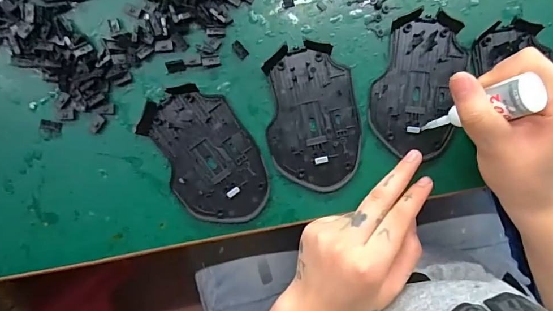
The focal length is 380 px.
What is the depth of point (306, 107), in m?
0.297
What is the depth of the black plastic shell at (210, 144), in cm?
30.1
